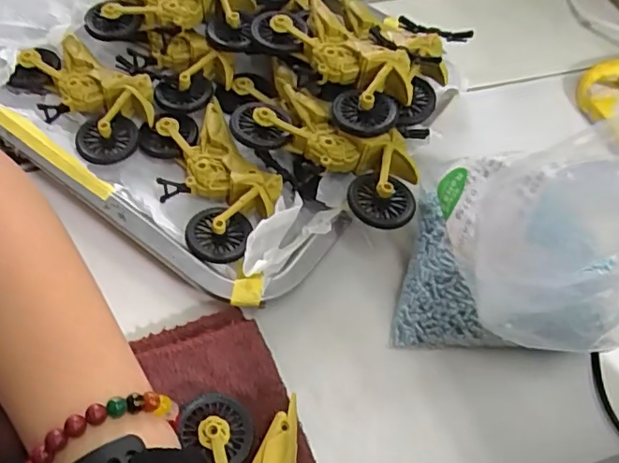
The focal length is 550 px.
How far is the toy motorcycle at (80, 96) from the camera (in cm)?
34.9
